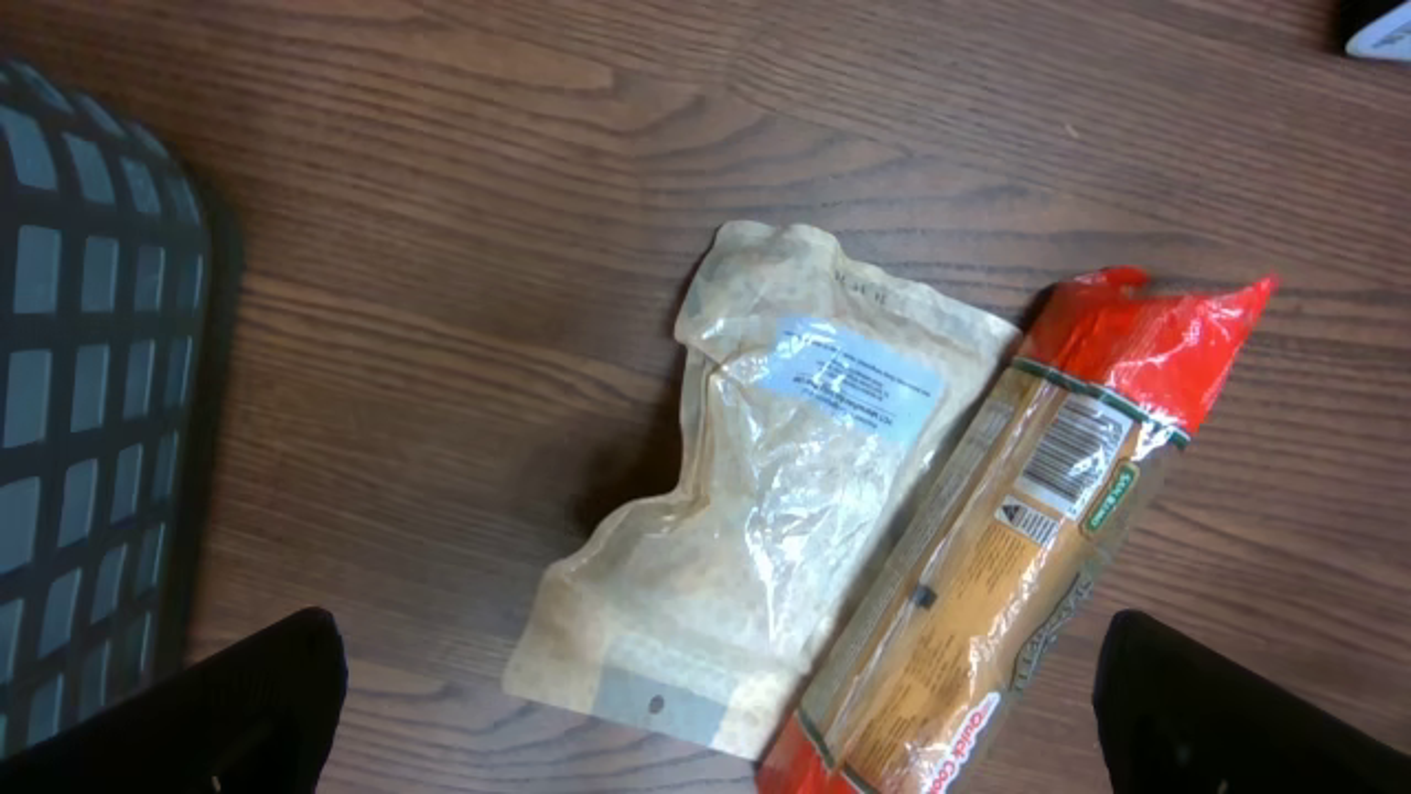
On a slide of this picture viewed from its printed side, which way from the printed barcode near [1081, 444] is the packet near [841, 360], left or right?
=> left
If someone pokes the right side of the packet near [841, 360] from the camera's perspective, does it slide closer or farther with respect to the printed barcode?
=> farther
